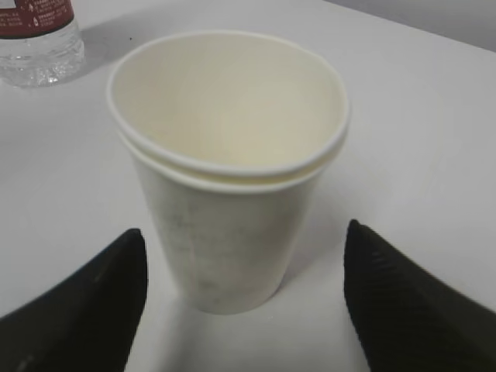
1. How far would my fingertips travel in a straight line to get to the bottle at (42, 46)?
About 21.4 cm.
